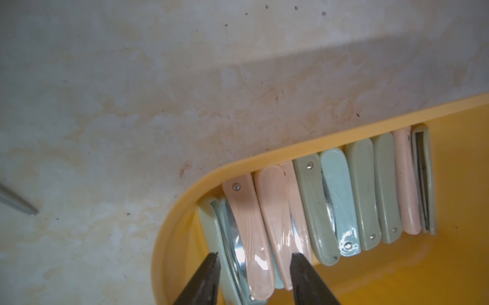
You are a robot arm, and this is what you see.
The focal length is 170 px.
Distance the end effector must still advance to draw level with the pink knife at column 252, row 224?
The pink knife at column 252, row 224: 22mm.
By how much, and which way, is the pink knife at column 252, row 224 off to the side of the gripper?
Best guess: 3mm to the right.
